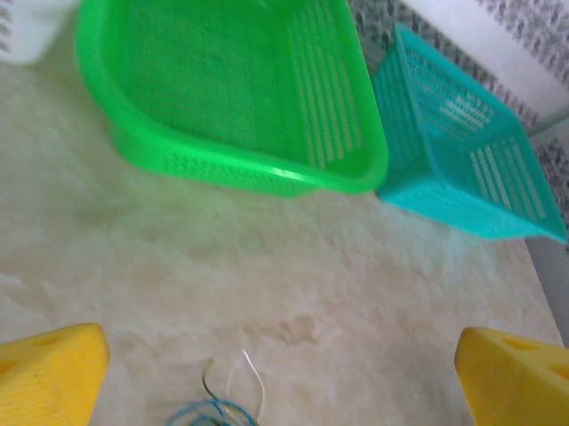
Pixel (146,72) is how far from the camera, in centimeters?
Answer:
I'd say 32.9 cm.
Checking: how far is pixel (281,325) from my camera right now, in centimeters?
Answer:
Around 30.9 cm.
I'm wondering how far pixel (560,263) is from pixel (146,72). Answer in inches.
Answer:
approx 32.8 in
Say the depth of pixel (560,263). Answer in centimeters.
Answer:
It's roughly 71.0 cm from the lens.
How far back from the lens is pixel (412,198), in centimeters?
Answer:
Looks like 44.0 cm.
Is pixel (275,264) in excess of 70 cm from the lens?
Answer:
no
